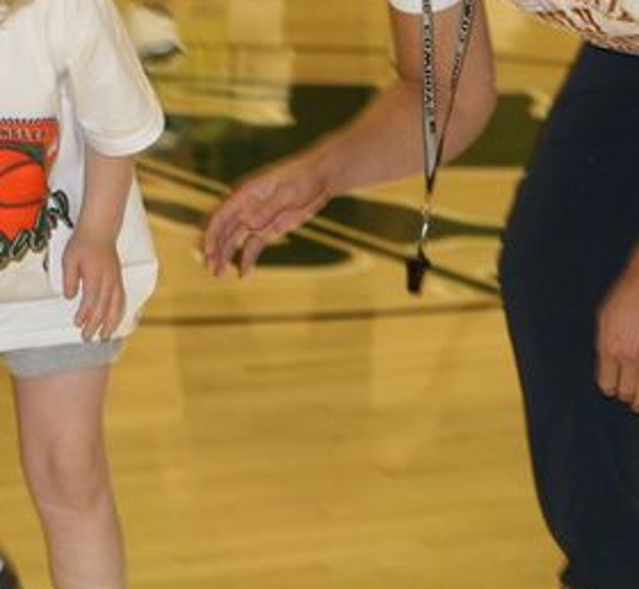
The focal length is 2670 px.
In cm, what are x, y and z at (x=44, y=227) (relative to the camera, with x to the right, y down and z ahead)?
(-33, -8, 324)

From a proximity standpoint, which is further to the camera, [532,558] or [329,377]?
[329,377]

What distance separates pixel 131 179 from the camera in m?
3.28

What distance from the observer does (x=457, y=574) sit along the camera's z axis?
406 centimetres

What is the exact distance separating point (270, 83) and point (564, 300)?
13.9 ft

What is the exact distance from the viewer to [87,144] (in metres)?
3.23

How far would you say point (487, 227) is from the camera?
19.9 feet

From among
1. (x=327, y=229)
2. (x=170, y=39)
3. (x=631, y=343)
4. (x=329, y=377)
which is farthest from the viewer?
(x=170, y=39)

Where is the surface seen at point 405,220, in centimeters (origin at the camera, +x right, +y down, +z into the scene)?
(20, -17, 614)

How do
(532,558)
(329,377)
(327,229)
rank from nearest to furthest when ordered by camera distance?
1. (532,558)
2. (329,377)
3. (327,229)

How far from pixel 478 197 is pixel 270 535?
7.32ft

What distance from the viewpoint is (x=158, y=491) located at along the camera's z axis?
14.4ft

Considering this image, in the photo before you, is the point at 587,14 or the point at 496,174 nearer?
the point at 587,14

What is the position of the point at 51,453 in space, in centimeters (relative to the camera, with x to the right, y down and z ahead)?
(-33, 19, 328)

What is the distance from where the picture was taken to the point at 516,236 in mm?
3445

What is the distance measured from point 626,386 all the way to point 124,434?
1714 millimetres

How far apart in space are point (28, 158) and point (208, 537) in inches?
45.9

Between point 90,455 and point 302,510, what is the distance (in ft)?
3.53

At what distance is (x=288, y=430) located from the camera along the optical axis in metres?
4.73

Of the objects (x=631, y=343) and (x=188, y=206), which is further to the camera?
(x=188, y=206)

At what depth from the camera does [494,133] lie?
23.0 ft

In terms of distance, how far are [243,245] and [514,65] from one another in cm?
467

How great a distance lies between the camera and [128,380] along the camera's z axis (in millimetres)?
4986
